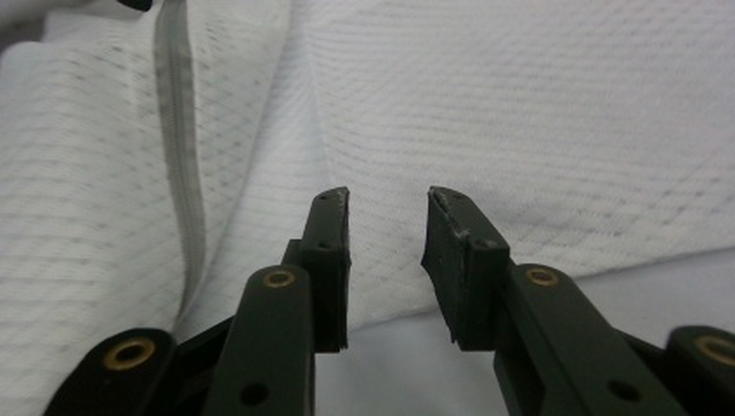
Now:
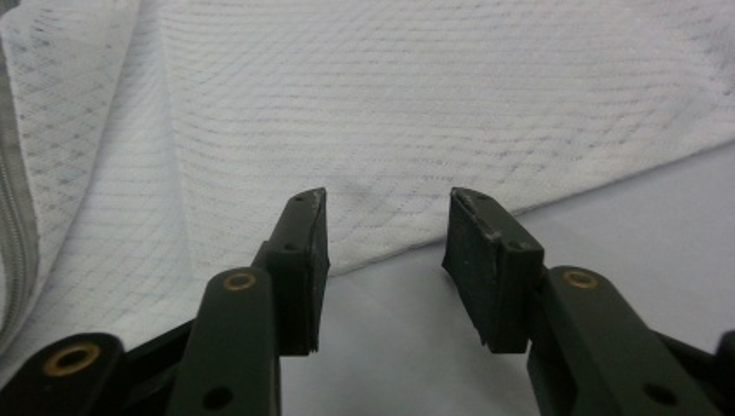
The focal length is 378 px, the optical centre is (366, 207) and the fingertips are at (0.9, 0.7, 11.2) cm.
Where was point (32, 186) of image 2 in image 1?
[202, 187]
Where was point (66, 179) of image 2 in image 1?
[227, 182]
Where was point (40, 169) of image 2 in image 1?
[209, 172]
